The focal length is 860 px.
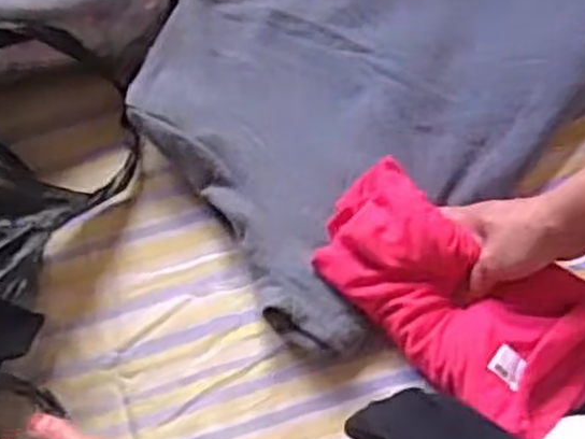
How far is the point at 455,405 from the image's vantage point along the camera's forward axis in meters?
0.601

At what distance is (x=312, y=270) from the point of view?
2.180 ft

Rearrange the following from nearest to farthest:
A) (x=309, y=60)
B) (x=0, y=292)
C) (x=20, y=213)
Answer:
(x=0, y=292)
(x=20, y=213)
(x=309, y=60)

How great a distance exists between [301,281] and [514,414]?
0.185 meters

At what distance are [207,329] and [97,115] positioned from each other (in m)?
0.219

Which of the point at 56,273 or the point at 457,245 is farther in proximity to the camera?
the point at 56,273

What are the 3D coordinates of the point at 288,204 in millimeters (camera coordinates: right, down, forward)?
(-3, -12, 696)

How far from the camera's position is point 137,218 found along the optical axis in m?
0.735

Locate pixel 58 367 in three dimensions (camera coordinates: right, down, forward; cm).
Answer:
(-18.1, 11.5, 69.0)

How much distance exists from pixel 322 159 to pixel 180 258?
142 mm

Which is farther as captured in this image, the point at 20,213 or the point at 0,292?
the point at 20,213

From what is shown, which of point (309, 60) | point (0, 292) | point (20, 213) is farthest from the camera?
point (309, 60)

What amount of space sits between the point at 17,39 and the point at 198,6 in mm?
154

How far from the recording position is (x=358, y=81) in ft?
2.408

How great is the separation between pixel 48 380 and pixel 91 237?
120 mm

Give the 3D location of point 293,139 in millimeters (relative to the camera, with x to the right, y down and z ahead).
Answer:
(1, -67, 715)

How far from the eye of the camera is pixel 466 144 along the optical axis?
0.711 metres

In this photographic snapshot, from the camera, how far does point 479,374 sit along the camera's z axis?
616mm

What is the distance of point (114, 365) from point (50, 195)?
144mm

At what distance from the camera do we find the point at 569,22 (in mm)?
728

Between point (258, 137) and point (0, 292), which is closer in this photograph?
point (0, 292)

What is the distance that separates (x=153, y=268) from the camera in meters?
0.716

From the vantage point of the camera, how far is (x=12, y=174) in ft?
2.248
